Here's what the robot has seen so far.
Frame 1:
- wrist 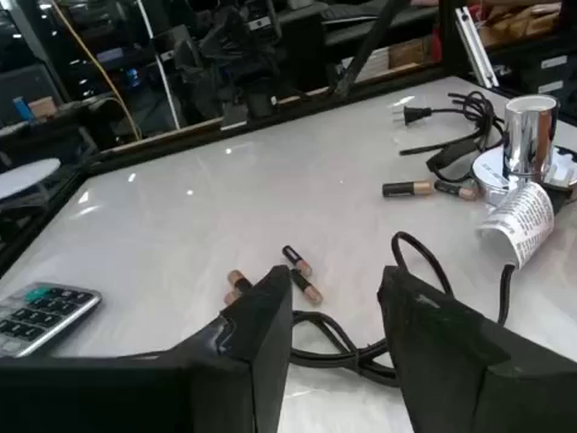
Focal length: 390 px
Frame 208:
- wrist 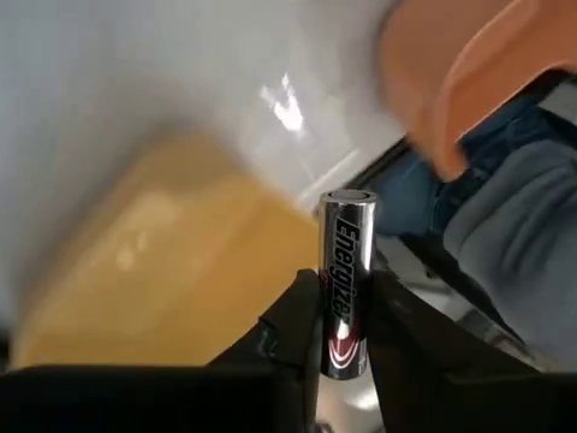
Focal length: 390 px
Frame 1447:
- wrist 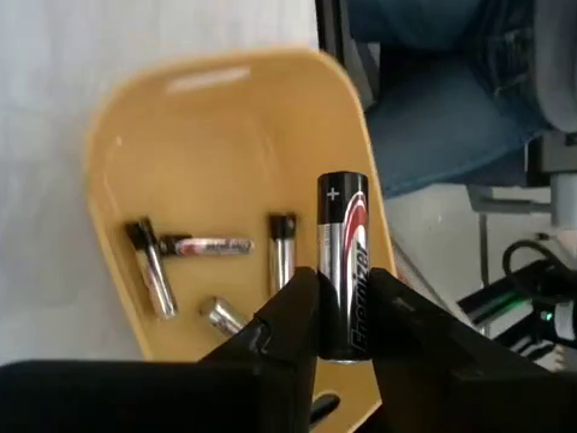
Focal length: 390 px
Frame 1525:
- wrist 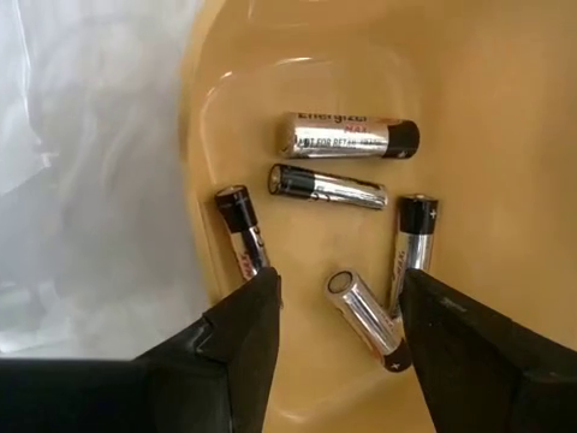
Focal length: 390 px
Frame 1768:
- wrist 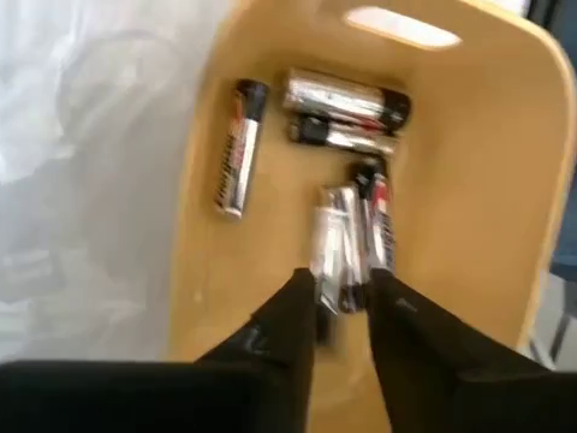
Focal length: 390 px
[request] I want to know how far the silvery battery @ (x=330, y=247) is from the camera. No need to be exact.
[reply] Approx. 14 centimetres
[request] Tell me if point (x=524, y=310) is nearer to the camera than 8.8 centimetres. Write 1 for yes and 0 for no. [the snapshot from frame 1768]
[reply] 0
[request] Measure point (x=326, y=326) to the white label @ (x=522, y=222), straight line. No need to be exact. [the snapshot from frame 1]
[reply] Approx. 16 centimetres
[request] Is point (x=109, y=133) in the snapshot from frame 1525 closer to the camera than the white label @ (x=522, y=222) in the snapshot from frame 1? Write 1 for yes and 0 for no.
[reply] 1
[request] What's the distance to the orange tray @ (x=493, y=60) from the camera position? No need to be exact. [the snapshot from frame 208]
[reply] Approx. 24 centimetres
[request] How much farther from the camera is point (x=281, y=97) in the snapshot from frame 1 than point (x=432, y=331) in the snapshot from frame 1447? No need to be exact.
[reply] 71 centimetres
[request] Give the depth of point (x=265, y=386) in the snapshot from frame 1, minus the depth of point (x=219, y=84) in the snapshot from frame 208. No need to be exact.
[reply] -12 centimetres
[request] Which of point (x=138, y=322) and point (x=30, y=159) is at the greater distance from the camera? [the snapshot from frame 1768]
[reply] Point (x=138, y=322)
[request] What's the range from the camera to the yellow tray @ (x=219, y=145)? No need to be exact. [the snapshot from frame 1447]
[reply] Approx. 19 centimetres
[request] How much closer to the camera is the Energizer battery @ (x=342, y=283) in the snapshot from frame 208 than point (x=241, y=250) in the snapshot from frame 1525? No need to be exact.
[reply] 4 centimetres
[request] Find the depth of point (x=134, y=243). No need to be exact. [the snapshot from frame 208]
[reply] Approx. 22 centimetres
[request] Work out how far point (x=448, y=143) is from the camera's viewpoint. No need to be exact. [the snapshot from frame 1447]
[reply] Approx. 64 centimetres
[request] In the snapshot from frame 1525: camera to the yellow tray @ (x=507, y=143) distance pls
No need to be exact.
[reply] Approx. 13 centimetres
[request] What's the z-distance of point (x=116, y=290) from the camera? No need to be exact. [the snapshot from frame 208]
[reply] Approx. 23 centimetres
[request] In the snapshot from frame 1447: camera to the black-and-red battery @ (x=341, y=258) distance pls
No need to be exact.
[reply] Approx. 9 centimetres
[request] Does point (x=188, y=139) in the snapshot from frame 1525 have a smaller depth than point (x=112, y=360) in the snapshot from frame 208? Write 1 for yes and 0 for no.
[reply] 1
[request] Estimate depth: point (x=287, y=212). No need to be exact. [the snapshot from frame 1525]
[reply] Approx. 14 centimetres
